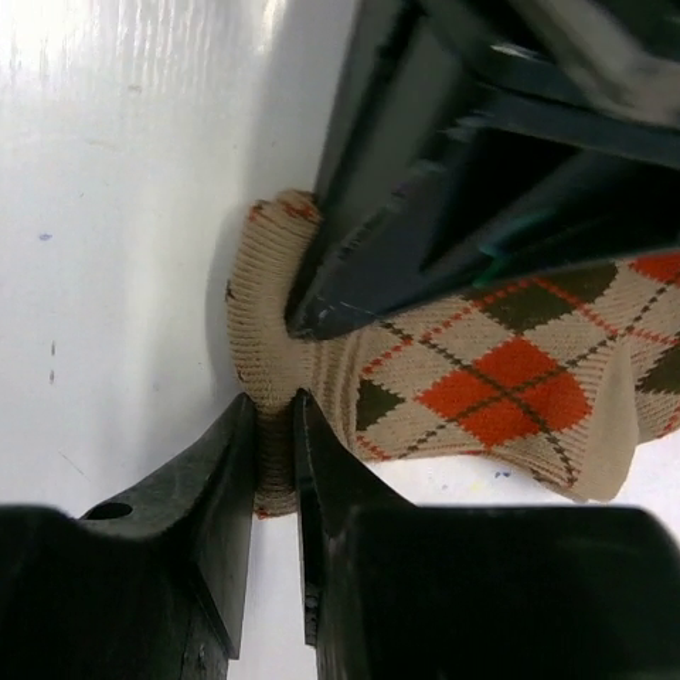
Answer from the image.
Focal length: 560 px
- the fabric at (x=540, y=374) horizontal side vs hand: Right
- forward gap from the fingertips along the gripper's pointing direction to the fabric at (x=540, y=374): 18 mm
